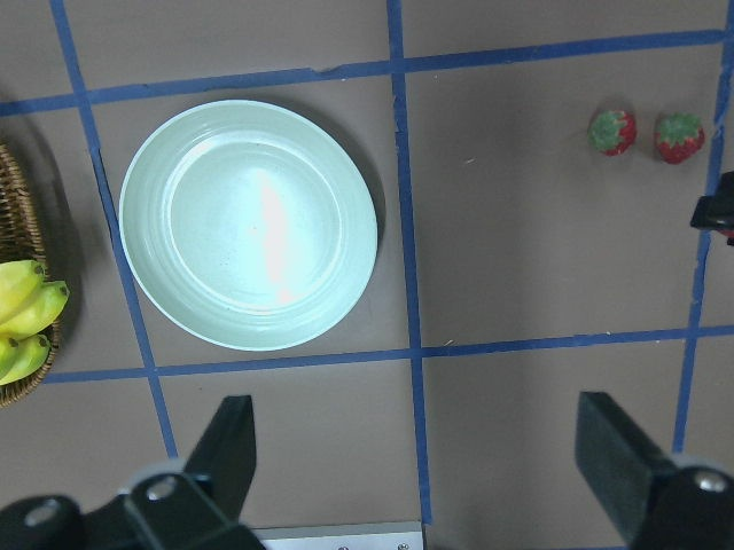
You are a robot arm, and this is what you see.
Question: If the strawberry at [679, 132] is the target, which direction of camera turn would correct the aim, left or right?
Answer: right

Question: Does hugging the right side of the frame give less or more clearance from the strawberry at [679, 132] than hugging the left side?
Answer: less

